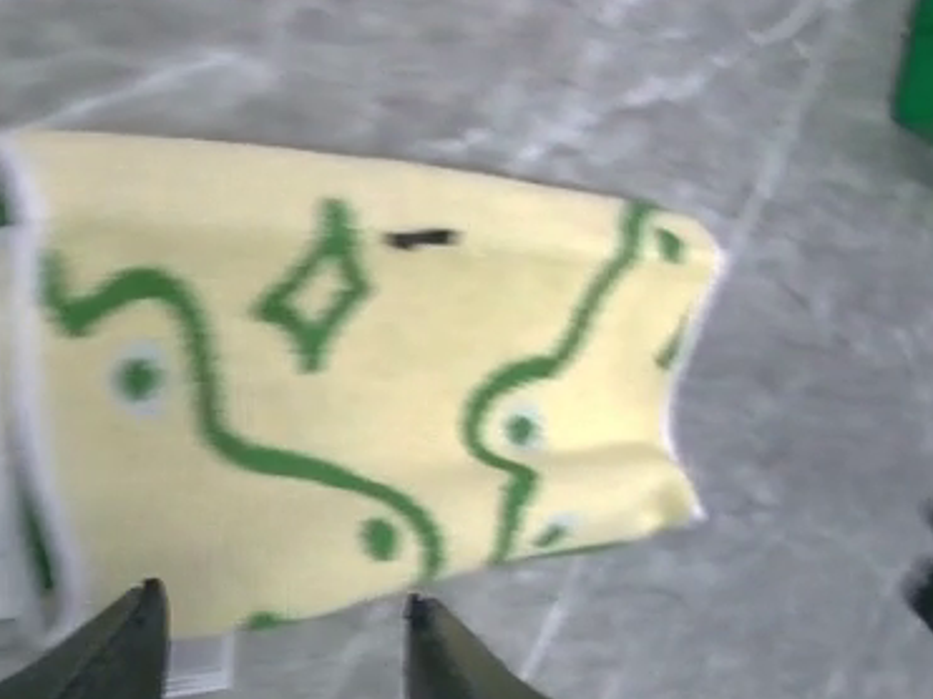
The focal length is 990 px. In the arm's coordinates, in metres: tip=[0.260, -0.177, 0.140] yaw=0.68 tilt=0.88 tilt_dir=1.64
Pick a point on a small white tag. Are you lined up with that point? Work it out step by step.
Small white tag: at (197, 670)
Spot straight below the gripper: (27, 483)
Gap right in the image ≈ 0.051 m
Gap up in the image ≈ -0.063 m
Image right, in the arm's axes = (cos(yaw), sin(yaw)) = (cos(0.68), sin(0.68)) = (0.778, 0.629)
Image up, in the arm's axes = (-sin(yaw), cos(yaw)) = (-0.629, 0.778)
Move = gap right · image right + gap up · image up = 0.051 · (0.778, 0.629) + (-0.063) · (-0.629, 0.778) = (0.079, -0.017) m
Goal = tip + move = (0.260, -0.177) + (0.079, -0.017) = (0.339, -0.194) m
Length of the move = √(0.079² + (-0.017)²) = 0.081 m
Lined up (within 0.02 m)? 0.081 ≥ 0.02, so no
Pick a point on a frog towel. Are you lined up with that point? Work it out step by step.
Frog towel: at (328, 403)
Spot straight below the gripper: (27, 483)
Gap right in the image ≈ 0.083 m
Gap up in the image ≈ 0.017 m
Image right, in the arm's axes = (cos(yaw), sin(yaw)) = (cos(0.68), sin(0.68)) = (0.778, 0.629)
Image up, in the arm's axes = (-sin(yaw), cos(yaw)) = (-0.629, 0.778)
Move = gap right · image right + gap up · image up = 0.083 · (0.778, 0.629) + 0.017 · (-0.629, 0.778) = (0.054, 0.065) m
Goal = tip + move = (0.260, -0.177) + (0.054, 0.065) = (0.314, -0.112) m
Length of the move = √(0.054² + 0.065²) = 0.085 m
Lined up (within 0.02 m)? 0.085 ≥ 0.02, so no
